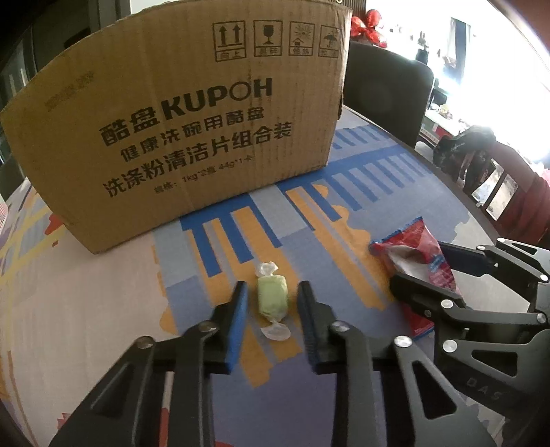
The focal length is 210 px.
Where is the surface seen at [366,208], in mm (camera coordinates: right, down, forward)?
(80, -22, 167)

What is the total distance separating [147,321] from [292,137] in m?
0.16

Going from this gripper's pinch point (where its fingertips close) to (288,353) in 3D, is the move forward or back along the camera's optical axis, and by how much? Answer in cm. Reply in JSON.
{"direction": "back", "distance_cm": 2.4}

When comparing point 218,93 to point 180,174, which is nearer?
point 218,93

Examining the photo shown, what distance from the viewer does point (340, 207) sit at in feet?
0.55

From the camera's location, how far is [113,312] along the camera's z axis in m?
0.11

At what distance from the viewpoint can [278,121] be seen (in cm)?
12.8

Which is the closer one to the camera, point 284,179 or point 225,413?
point 225,413

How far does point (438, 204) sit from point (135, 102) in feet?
0.87

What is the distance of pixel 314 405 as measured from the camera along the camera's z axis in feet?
0.29

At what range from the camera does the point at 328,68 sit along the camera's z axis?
105 millimetres

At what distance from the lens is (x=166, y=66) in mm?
69

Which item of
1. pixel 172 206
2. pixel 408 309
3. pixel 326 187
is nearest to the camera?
pixel 408 309

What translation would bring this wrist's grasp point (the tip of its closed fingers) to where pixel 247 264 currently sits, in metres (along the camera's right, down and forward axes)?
(-0.016, -0.015, 0.008)

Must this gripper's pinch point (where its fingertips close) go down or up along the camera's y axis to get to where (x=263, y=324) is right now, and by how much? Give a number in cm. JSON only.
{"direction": "down", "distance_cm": 1.8}

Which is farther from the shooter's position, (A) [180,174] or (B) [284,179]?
(B) [284,179]

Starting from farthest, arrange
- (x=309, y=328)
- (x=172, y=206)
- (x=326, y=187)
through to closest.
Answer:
1. (x=326, y=187)
2. (x=172, y=206)
3. (x=309, y=328)

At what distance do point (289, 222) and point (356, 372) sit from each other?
119 millimetres

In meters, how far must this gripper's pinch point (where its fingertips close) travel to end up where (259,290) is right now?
0.01

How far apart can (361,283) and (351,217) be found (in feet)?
0.18

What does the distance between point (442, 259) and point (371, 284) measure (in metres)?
0.06

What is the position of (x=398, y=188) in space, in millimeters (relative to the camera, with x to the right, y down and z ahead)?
(127, -46, 183)

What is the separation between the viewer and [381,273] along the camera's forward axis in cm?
13.3

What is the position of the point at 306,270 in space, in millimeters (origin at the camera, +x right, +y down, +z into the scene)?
(22, 24, 136)

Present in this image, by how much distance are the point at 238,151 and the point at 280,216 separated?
59 millimetres

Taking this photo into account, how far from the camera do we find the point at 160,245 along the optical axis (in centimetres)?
14.7

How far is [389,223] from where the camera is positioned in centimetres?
15.8
